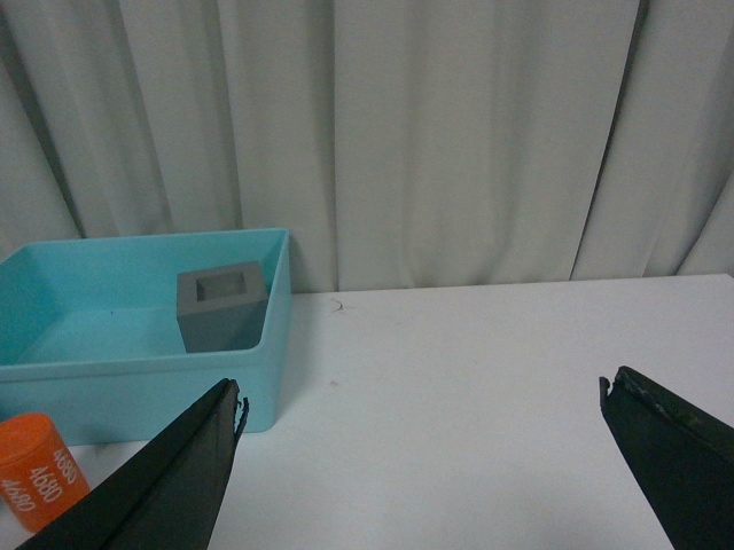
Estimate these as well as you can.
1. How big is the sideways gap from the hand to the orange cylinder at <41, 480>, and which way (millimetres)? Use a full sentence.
Measured left/right from the fingertips, the orange cylinder at <41, 480> sits 237 mm left.
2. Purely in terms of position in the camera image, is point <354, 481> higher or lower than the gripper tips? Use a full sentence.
In the camera image, point <354, 481> appears lower than the gripper tips.
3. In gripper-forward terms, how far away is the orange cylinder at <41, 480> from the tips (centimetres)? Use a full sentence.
The orange cylinder at <41, 480> lies ahead of the gripper tips, along the gripper axis, by 12.7 cm.
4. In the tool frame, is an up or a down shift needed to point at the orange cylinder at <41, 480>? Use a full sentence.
In the gripper frame, pointing straight at the orange cylinder at <41, 480> requires the gripper to move down.
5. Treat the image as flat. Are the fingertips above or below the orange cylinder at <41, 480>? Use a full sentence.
In the image, the fingertips are above the orange cylinder at <41, 480>.
